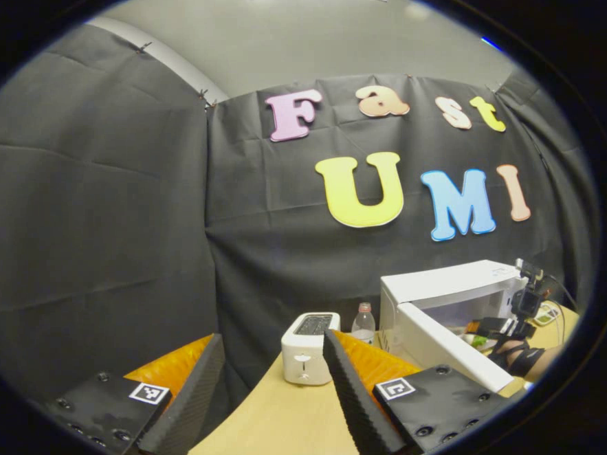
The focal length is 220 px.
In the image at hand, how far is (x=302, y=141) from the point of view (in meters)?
0.956

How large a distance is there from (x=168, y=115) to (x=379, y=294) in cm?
125.3

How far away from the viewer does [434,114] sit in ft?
2.811

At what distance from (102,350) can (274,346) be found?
0.725 metres

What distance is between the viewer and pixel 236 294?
34.13 inches

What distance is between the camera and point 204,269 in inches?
31.87

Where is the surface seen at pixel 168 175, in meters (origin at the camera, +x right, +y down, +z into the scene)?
(-0.510, -0.237, 0.711)

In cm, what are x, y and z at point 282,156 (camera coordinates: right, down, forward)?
(-8.5, -36.8, 94.9)

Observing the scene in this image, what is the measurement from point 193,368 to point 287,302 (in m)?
0.803

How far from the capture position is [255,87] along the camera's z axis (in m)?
2.232

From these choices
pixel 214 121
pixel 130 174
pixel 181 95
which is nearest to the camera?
pixel 130 174

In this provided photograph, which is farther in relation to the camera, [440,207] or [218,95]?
[218,95]

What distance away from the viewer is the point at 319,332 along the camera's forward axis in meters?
0.527

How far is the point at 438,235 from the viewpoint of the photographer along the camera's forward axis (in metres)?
0.799

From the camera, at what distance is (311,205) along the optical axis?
87.3 centimetres

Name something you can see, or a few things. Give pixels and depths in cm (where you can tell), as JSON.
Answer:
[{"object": "door", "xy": [443, 346]}, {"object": "microwave", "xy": [449, 293], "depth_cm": 43.0}, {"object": "desk", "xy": [277, 425]}]

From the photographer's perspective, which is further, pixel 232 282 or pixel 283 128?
pixel 283 128

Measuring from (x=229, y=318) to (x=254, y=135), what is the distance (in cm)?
101.6
